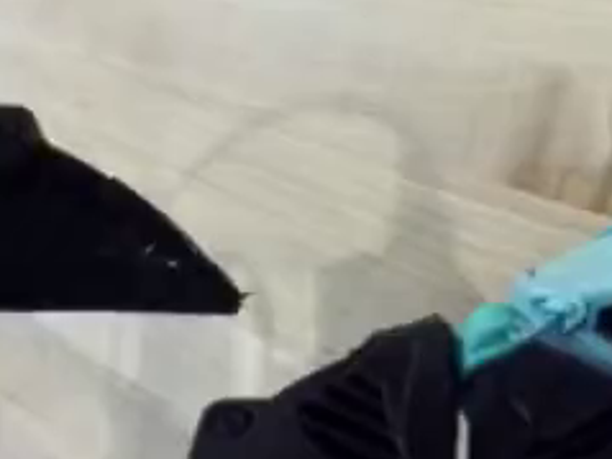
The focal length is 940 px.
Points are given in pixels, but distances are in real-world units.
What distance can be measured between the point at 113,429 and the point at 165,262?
9.22 inches

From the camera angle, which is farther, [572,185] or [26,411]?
[26,411]

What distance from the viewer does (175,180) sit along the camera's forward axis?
46.1cm

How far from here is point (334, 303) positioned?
1.230 feet

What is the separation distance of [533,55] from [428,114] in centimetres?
4.8

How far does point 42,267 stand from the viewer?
23.2cm

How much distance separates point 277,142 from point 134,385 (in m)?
0.131

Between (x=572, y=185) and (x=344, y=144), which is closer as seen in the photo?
(x=572, y=185)

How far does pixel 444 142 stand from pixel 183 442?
0.569 feet

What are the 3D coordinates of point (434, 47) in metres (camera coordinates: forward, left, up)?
(0.372, -0.051, 0.072)

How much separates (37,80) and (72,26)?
0.124 ft

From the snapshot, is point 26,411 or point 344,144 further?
point 26,411

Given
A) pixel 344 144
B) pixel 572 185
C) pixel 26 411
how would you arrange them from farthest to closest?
pixel 26 411
pixel 344 144
pixel 572 185

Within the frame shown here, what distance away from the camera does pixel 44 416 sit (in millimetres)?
486

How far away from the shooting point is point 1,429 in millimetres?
507

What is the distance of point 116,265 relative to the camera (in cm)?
23.4

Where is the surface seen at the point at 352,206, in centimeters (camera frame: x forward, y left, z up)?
(38.1, -1.9, 0.9)

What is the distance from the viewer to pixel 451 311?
335 millimetres

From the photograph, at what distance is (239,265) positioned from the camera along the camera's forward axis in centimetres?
41.7

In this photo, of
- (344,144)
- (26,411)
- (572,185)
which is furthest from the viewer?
(26,411)

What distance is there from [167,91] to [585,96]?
0.231 m

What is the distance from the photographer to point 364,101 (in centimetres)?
39.1

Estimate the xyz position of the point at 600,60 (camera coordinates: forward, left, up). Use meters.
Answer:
(0.319, -0.103, 0.059)
